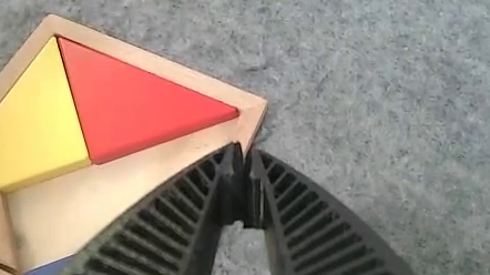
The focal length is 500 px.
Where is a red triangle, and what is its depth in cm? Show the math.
Pixel: (131, 109)
Edges: (114, 158), (149, 73)
Span in the image = √((149 - 114)² + (158 - 73)²) = 92 px
Physical span ≈ 4.4 cm
Depth = focal length × physical span / span in the image = 500 × 4.4 / 92 = 23.9 cm
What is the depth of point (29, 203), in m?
0.213
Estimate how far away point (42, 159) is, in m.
0.217
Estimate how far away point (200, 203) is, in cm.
11.2
